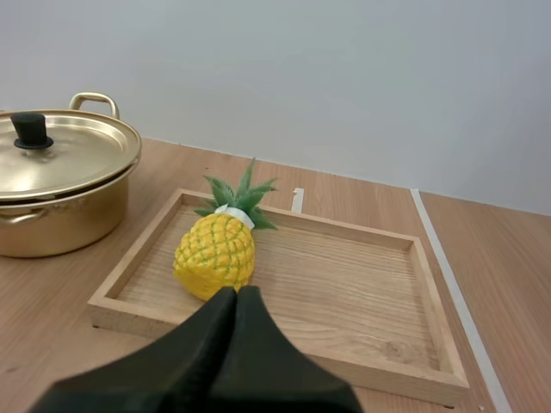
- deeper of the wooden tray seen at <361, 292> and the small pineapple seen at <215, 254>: wooden tray
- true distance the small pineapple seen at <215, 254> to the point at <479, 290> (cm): 27
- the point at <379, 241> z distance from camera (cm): 35
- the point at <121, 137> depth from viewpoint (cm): 33
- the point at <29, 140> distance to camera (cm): 28
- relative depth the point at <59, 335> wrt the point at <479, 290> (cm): -10
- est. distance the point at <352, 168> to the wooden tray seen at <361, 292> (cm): 23
